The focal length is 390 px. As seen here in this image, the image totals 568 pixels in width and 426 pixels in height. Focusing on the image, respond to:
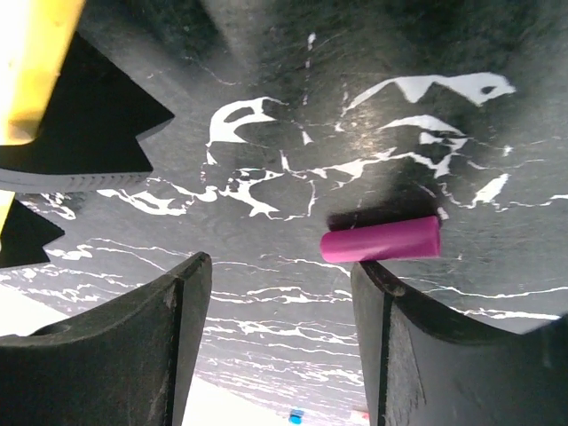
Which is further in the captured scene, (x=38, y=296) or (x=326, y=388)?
(x=38, y=296)

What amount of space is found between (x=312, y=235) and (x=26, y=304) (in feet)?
1.852

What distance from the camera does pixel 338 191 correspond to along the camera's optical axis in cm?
11.8

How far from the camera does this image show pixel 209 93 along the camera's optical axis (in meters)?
0.100

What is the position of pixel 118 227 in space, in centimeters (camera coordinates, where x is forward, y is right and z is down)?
(19.9, -8.4, 0.7)

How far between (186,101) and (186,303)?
0.191ft

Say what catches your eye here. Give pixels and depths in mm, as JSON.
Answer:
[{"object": "magenta pen cap", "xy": [379, 240], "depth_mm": 121}]

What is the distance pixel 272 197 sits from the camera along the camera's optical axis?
0.433ft

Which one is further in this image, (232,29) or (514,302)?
(514,302)

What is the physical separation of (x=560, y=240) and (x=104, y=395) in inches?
4.67

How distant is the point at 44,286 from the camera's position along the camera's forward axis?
0.406m

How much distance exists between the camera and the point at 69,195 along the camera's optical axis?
0.184 metres

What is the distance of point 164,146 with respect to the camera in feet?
0.415

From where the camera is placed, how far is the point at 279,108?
97 mm

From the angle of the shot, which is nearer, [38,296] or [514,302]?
[514,302]

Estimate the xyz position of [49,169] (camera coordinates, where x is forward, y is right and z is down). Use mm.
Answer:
(73, -44, -8)

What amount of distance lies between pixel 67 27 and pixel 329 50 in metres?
0.048

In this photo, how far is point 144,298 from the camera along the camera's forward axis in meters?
0.096
